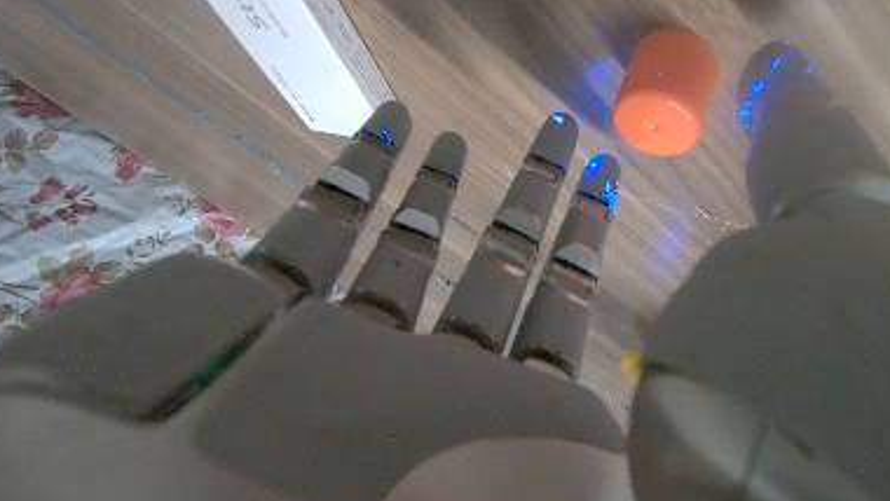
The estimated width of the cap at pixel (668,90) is 25mm.
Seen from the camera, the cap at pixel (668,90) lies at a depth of 142mm.
